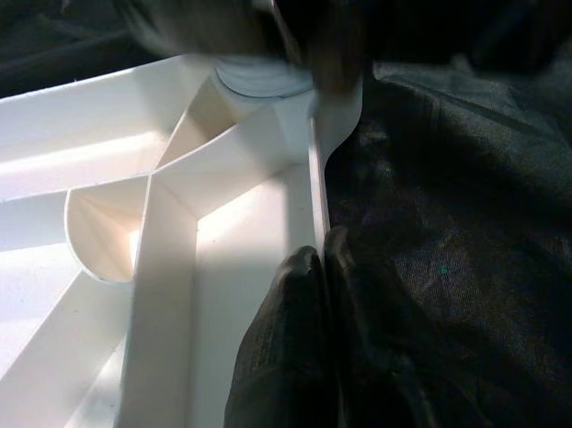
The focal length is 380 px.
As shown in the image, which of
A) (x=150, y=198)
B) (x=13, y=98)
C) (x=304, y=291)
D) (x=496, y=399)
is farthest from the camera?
(x=13, y=98)

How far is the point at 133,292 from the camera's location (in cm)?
12.0

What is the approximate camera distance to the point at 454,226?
5.41 inches

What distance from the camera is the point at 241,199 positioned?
0.546 feet

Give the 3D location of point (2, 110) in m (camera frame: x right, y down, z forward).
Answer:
(-0.157, -0.057, 0.206)

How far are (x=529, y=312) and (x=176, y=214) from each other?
0.430ft

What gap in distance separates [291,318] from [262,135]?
95 mm

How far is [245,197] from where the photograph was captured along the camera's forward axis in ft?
0.55

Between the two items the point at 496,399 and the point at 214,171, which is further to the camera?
the point at 214,171

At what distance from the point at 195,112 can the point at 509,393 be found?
151mm

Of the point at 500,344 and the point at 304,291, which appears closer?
the point at 304,291

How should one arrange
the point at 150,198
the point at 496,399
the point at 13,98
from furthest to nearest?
the point at 13,98 > the point at 150,198 > the point at 496,399

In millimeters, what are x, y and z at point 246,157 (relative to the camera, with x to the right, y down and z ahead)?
(-16, -23, 155)

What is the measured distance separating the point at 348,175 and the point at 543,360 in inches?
3.62

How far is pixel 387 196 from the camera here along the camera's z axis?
15.1 centimetres

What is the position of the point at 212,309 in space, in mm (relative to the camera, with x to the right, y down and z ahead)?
(-28, 36, 141)

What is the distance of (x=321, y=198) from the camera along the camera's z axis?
109 mm

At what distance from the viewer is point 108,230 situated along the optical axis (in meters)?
0.16

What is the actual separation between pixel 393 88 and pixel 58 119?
0.594 ft

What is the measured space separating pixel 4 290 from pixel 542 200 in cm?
23.5

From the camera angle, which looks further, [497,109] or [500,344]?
[497,109]

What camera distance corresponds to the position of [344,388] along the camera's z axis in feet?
0.21

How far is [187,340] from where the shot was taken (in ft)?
0.44
